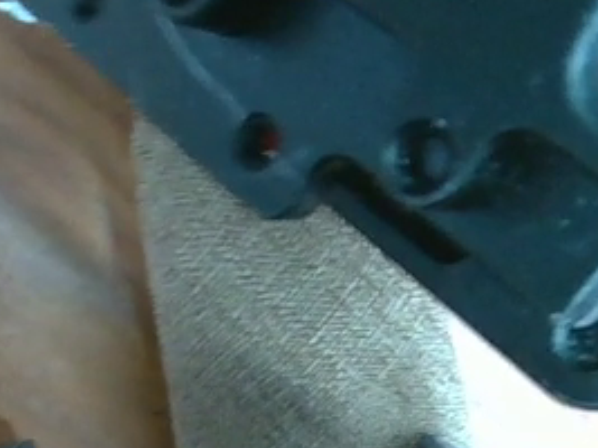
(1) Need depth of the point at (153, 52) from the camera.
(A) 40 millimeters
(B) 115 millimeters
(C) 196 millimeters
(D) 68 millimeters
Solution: D
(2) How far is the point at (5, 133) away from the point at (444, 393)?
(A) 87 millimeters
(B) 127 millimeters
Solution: A
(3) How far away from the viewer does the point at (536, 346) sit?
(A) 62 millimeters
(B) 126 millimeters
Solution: A
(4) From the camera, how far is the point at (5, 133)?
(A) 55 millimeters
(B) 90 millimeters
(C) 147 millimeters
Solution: C
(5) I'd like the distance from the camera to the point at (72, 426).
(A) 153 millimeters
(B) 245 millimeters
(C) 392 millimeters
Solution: A
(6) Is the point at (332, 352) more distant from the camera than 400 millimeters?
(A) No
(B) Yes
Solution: A
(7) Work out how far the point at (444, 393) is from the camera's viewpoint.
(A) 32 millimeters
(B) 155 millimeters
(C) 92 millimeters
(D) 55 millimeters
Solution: B
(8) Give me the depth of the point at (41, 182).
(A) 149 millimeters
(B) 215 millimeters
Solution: A
